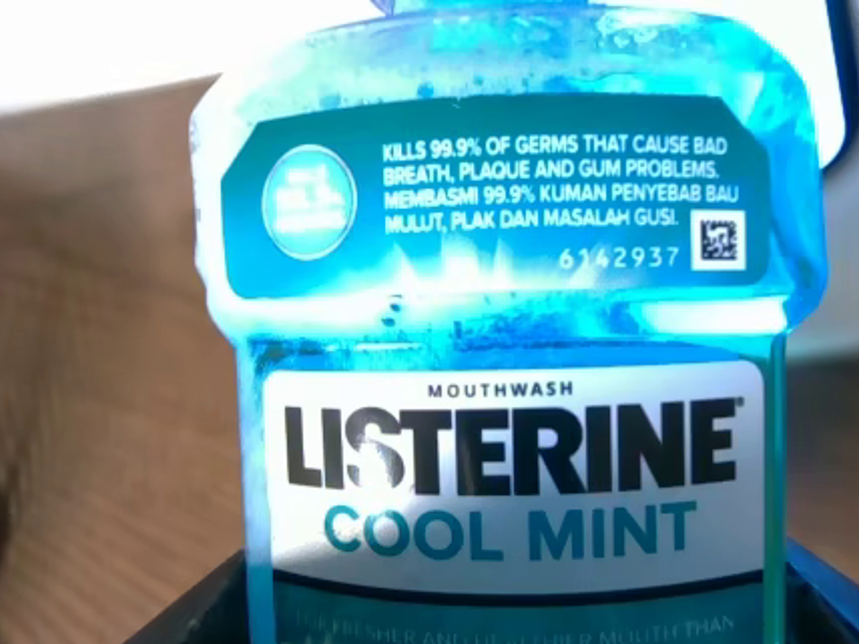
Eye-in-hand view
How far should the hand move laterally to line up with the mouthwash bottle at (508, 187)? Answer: Right 0.2 centimetres
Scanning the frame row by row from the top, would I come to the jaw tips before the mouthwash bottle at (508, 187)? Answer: No
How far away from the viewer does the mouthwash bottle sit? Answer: 6.4 centimetres
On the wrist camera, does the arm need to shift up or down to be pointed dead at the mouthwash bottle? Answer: Up
